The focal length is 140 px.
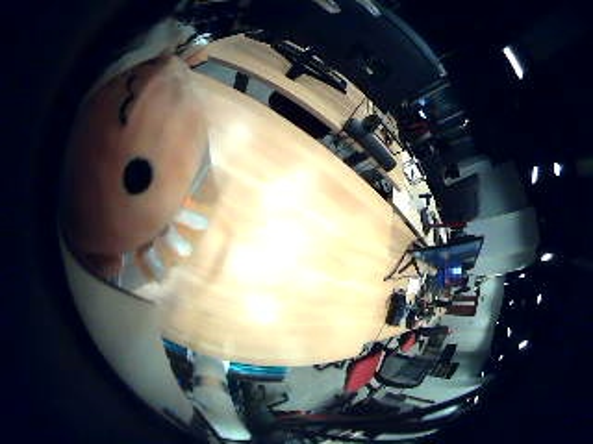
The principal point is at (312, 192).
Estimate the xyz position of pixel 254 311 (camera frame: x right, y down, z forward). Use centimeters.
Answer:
(-13.0, 26.6, 27.2)

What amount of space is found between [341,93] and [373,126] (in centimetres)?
32.1

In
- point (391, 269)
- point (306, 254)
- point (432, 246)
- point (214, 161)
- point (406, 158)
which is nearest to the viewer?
point (214, 161)

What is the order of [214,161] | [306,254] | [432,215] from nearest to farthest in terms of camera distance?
[214,161]
[306,254]
[432,215]

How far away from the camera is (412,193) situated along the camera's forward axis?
97.9 centimetres

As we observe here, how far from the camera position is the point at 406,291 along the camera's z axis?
0.71 m

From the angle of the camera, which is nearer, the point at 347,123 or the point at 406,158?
the point at 347,123

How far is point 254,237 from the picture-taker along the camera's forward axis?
0.32m

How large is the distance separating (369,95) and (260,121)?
0.46 metres

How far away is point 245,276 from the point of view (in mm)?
286

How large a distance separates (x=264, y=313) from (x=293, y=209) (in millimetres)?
287

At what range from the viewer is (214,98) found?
0.32m

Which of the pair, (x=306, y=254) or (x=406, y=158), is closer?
(x=306, y=254)

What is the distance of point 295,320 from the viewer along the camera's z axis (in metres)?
0.31

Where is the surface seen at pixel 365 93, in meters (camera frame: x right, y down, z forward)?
(0.243, -0.462, 0.461)

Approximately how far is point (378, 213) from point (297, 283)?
1.526ft

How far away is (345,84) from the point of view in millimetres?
577

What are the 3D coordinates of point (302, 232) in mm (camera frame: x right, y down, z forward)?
(-15, 83, 389)

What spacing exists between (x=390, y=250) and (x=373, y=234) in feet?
0.80

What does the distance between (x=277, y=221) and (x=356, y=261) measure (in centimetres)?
32.5

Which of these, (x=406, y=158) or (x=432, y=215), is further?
(x=432, y=215)

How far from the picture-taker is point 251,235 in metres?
0.32

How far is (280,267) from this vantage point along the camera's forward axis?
0.33m
